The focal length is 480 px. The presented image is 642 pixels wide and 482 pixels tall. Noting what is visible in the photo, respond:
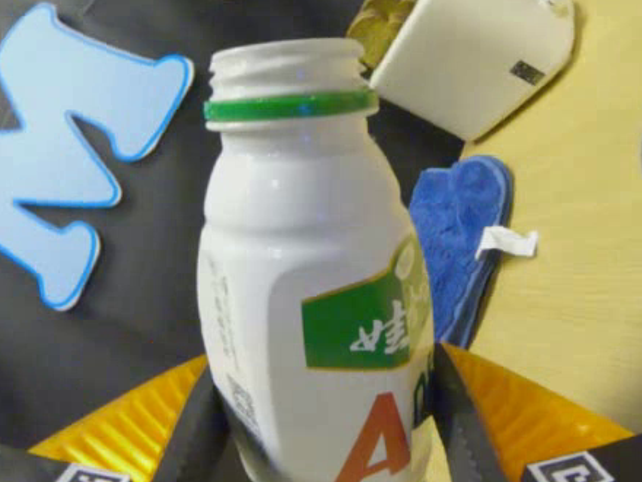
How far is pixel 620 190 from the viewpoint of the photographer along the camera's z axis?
28.1cm

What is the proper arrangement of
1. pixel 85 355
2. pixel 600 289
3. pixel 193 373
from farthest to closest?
pixel 85 355 → pixel 600 289 → pixel 193 373

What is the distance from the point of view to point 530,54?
39.1 cm

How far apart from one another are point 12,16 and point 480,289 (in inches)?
28.59

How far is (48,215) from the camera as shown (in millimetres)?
488

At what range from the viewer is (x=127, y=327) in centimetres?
49.6

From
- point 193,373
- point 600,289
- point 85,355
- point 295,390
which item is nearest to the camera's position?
point 295,390

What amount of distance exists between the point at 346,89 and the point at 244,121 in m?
0.021

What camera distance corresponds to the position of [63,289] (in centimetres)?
48.5

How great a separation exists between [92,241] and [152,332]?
13.5 centimetres

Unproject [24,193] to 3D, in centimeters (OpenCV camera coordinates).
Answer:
(-36.0, -4.8, 48.3)

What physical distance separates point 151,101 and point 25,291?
0.308 meters

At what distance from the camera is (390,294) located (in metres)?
0.094

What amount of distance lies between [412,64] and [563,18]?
17.9 centimetres

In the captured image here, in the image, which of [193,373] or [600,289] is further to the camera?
[600,289]

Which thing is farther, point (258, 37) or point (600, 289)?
point (258, 37)

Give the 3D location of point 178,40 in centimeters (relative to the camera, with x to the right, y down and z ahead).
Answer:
(-19.1, -29.4, 54.1)

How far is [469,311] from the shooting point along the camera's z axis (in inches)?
14.92

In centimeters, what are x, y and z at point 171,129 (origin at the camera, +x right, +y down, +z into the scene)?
(-17.8, -14.5, 51.6)

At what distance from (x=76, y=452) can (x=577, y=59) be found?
20.40 inches

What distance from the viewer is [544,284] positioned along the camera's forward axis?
1.076ft

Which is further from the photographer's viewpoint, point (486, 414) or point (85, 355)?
point (85, 355)

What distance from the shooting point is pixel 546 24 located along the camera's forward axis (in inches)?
14.67
